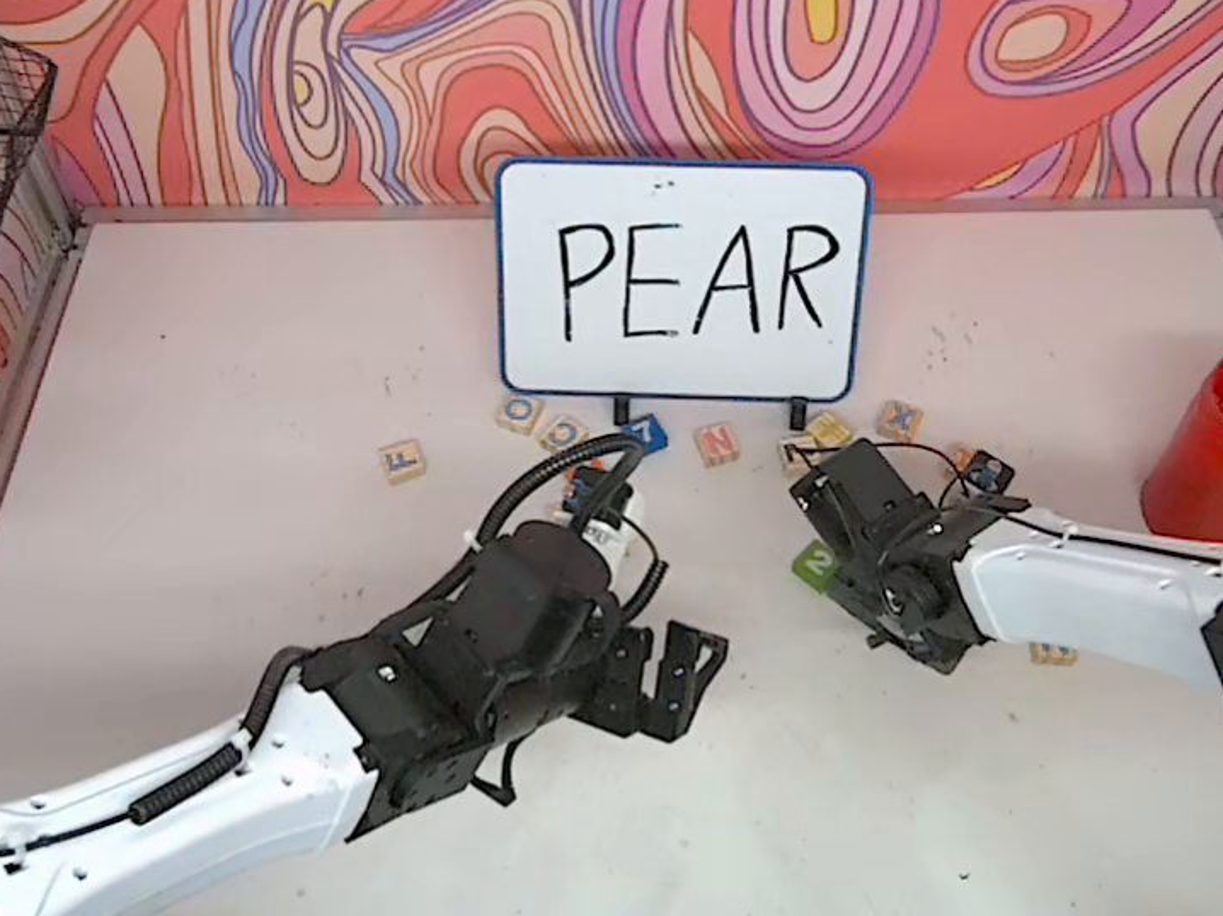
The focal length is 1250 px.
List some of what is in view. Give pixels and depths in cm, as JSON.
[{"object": "whiteboard with PEAR text", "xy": [656, 280], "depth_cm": 102.4}]
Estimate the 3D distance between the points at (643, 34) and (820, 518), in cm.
51.6
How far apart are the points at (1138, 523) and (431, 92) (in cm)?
72.1
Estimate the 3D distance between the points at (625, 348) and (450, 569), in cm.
42.0
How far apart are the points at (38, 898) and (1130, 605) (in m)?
0.469
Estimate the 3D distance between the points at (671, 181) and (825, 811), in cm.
47.9
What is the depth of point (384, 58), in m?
1.137
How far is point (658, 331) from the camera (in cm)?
104.0
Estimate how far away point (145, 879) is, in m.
0.479
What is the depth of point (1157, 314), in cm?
114.5
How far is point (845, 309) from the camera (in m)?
1.022
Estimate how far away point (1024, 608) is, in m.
0.645
